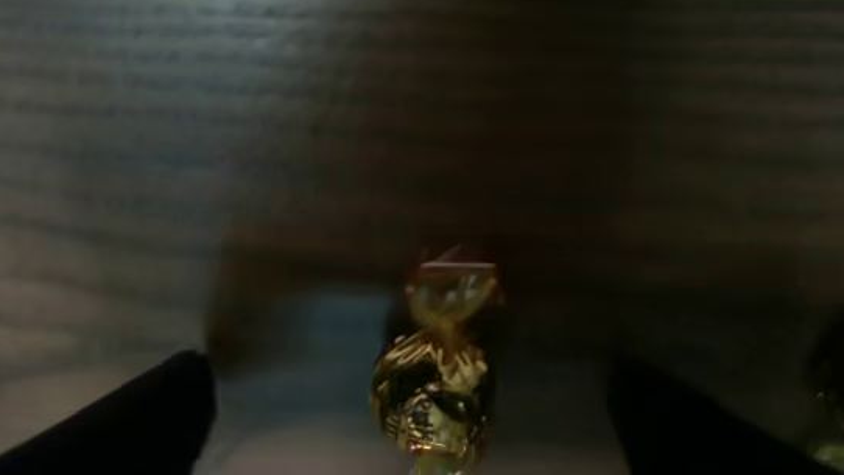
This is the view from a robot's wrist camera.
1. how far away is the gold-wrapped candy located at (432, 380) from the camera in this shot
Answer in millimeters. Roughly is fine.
93mm.
